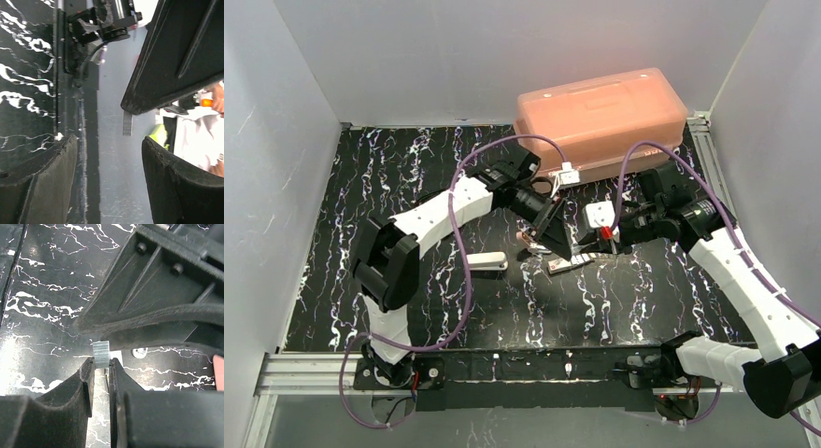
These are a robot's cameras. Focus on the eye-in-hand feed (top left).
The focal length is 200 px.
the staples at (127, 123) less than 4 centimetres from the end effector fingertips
yep
